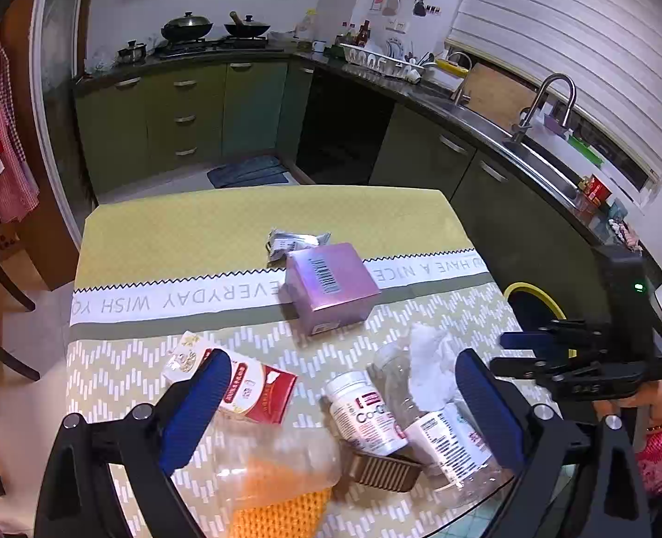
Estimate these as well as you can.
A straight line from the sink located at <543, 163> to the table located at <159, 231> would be 132.8 cm long.
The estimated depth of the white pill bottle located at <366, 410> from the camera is 21.2 cm.
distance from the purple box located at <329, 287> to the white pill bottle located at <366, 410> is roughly 12.4 cm
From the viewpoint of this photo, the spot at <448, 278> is 40.6 cm away.
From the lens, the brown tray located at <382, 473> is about 16.6 cm away.
